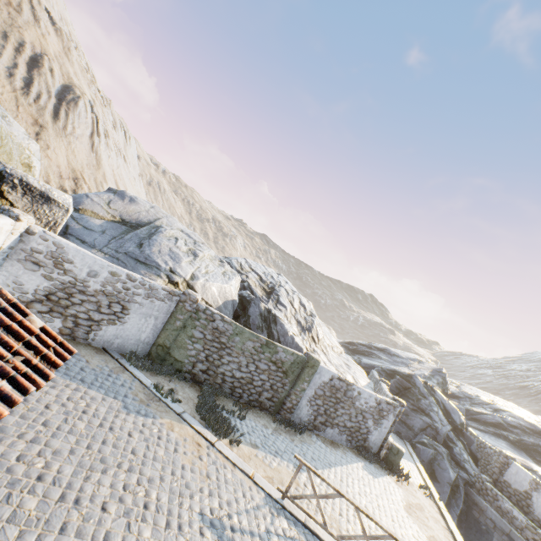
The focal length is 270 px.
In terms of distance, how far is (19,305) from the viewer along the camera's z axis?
3.16 m

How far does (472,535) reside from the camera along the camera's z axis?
16.5 metres

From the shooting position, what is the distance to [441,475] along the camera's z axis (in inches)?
711

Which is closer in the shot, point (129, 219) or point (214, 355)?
point (214, 355)

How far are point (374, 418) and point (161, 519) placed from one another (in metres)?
11.7

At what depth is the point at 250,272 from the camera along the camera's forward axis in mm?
21781

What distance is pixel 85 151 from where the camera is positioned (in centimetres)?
3005

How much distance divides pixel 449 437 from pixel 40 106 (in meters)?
46.2

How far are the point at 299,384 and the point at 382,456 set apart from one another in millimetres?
6535

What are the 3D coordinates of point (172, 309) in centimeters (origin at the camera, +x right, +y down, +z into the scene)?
(-395, 158, 1084)

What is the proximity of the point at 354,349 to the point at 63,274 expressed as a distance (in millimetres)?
31691

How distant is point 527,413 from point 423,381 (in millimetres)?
16687

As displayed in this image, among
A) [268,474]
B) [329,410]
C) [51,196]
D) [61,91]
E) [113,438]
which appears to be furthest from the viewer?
[61,91]

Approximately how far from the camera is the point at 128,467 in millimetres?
6004

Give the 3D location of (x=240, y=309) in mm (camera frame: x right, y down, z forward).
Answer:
(-1721, 2255, 15516)

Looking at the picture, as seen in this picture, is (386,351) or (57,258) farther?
(386,351)

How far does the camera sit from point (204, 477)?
691 centimetres

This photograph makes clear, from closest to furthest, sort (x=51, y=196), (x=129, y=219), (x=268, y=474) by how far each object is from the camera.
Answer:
(x=268, y=474), (x=51, y=196), (x=129, y=219)

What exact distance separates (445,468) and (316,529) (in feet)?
54.2

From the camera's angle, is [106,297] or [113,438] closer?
[113,438]

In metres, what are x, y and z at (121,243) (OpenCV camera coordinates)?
(-6.59, -1.18, 11.95)

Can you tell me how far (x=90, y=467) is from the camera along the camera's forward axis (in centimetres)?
555

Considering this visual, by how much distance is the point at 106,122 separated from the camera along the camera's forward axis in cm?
3850
